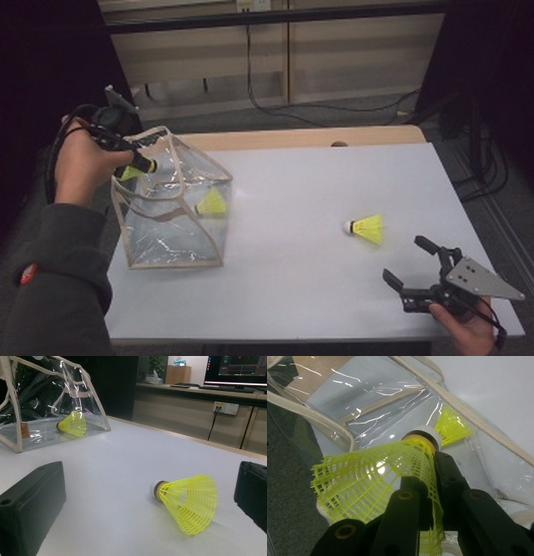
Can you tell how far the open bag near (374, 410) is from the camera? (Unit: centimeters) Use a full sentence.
The scene depth at the open bag near (374, 410) is 32.8 cm.
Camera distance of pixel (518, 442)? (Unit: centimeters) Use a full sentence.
The range from the camera to pixel (518, 442) is 31.5 cm.
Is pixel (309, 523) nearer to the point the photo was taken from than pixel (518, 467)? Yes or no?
No
